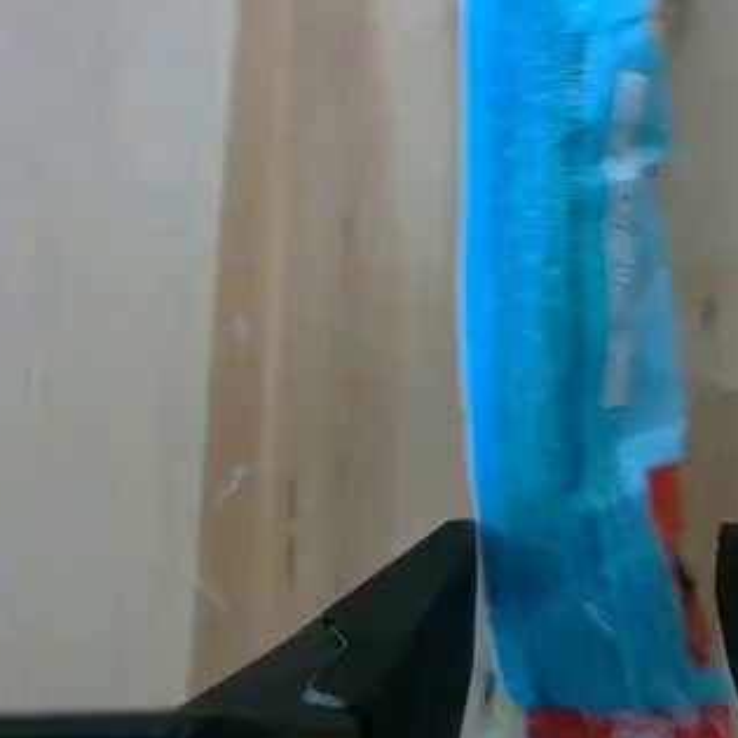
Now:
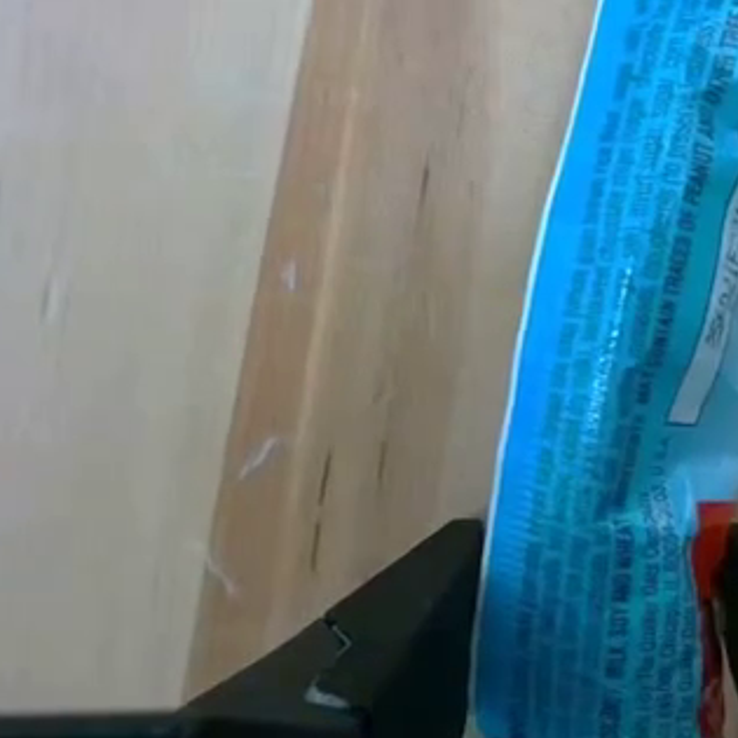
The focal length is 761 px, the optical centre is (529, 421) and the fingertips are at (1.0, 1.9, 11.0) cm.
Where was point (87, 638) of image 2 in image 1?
[99, 656]
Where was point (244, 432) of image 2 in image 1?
[217, 465]
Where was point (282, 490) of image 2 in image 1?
[256, 512]
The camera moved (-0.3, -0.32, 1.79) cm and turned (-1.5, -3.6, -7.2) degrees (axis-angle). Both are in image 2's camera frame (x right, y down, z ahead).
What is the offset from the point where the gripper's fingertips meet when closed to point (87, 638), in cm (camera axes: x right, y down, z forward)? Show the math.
In image 1: (99, 656)
Lens distortion: small
Without the rotation = (99, 656) rotated by (1.5, 3.6, 7.2) degrees = (139, 577)
Parallax in y = 577 - 638 = -61 px
Pixels from centre = 577 - 421 = 156 px
Depth = (focal length * move down - pixels from centre * move ahead) / parallax = (761 * (-0.32) - 156 * 1.79) / (-61) = (-243.52 - 279.24) / (-61) = -522.76 / (-61) = 8.6 cm
Right of the camera = (x - centre x) * depth / focal length = (87 - 529) * 8.6 / 761 = -5.0 cm
Down from the camera = (y - centre y) * depth / focal length = (638 - 421) * 8.6 / 761 = 2.5 cm
Offset = (right, down, depth) - fingertips = (-5.0, 2.5, 8.6) - (1.0, 1.9, 11.0) = (-6.0, 0.6, -2.4) cm
Between the fingers? no
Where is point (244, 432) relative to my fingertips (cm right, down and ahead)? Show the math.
In image 1: (217, 465)
Lens distortion: small
Without the rotation = (217, 465) rotated by (1.5, 3.6, 7.2) degrees = (270, 409)
Parallax in x = 270 - 244 = 26 px
Pixels from centre = 270 - 529 = -259 px
Depth = (focal length * move right - pixels from centre * move ahead) / parallax = (761 * (-0.3) - (-259) * 1.79) / 26 = (-228.3 - (-463.61)) / 26 = 235.31 / 26 = 9.1 cm
Right of the camera = (x - centre x) * depth / focal length = (244 - 529) * 9.1 / 761 = -3.4 cm
Down from the camera = (y - centre y) * depth / focal length = (432 - 421) * 9.1 / 761 = 0.1 cm
Offset = (right, down, depth) - fingertips = (-3.4, 0.1, 9.1) - (1.0, 1.9, 11.0) = (-4.4, -1.8, -1.9) cm
Between the fingers? no
